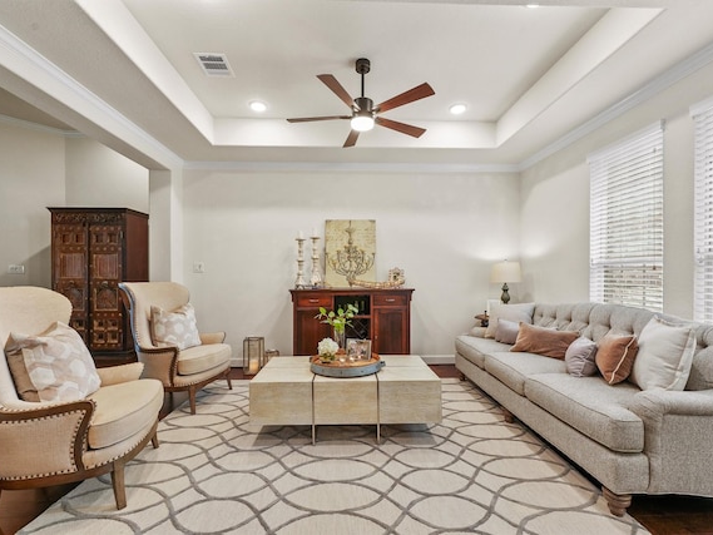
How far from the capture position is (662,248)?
2969mm

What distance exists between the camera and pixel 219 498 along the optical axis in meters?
2.05

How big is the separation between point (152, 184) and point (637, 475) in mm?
5109

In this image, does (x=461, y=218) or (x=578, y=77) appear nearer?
(x=578, y=77)

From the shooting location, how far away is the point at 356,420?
2.68 m

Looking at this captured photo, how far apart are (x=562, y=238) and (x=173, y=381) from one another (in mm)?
4120

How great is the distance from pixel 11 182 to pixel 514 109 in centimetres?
640

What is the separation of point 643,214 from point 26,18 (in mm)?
4357

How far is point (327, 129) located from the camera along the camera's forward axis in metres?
4.37

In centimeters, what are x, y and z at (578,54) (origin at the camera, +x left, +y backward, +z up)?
(-165, -293, 159)

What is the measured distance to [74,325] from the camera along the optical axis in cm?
482

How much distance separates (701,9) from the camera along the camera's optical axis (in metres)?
2.17

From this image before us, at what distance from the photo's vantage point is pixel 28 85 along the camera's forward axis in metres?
2.48

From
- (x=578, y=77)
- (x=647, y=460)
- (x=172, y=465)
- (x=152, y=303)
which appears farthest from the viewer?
(x=152, y=303)

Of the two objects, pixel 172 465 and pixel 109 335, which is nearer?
pixel 172 465

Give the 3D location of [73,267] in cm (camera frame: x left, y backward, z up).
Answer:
(359, -482, 0)

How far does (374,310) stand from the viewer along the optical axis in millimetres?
4576

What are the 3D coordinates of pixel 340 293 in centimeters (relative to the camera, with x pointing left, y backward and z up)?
(20, -456, -31)

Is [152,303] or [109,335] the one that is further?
[109,335]

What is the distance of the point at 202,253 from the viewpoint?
497 cm

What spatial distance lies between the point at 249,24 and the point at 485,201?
3.60 m

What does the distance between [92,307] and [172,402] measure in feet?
7.14

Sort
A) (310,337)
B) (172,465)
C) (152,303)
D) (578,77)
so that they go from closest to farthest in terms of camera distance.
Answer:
1. (172,465)
2. (578,77)
3. (152,303)
4. (310,337)
